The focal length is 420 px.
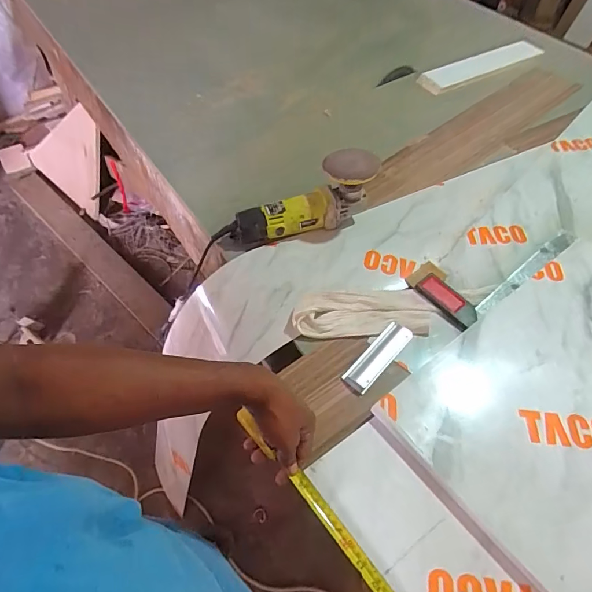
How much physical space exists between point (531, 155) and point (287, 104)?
1.904 feet

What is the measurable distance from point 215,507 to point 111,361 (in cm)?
101.8

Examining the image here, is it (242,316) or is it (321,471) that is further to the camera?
(242,316)

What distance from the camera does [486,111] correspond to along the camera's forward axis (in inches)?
42.66

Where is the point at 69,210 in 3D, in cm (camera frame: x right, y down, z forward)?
(-109.1, -40.7, 202.4)

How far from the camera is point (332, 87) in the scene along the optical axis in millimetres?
1136

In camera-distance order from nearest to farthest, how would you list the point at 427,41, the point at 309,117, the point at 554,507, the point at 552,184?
the point at 554,507
the point at 552,184
the point at 309,117
the point at 427,41

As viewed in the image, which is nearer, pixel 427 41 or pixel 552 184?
pixel 552 184

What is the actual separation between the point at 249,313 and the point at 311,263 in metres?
0.139

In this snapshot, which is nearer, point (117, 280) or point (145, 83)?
point (145, 83)

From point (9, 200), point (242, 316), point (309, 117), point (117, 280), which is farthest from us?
point (9, 200)

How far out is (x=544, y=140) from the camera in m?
1.013

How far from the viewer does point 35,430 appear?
1.149 feet

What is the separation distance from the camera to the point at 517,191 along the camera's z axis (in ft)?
2.889

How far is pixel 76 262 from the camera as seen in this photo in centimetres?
183.3

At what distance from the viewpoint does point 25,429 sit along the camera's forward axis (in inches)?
13.58

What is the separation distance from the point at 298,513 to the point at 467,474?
0.866 meters

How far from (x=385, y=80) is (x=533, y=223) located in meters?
0.580

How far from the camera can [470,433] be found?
0.532m

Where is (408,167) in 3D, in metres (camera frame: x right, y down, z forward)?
(0.244, -0.278, 0.929)

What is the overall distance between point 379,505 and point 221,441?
87.8 cm

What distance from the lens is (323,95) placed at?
3.719ft

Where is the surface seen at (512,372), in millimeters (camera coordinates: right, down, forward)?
(296, 106, 581)
